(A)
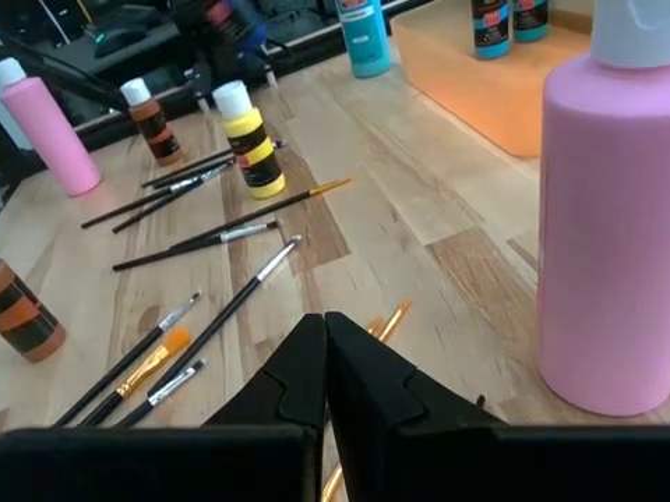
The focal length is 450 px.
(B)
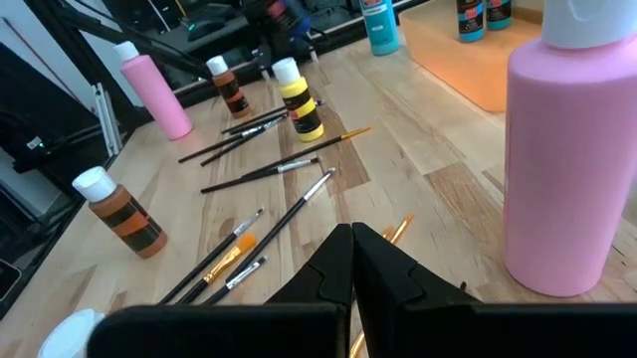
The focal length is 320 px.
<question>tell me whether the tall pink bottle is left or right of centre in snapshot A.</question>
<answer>right</answer>
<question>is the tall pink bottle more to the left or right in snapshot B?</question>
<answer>right</answer>
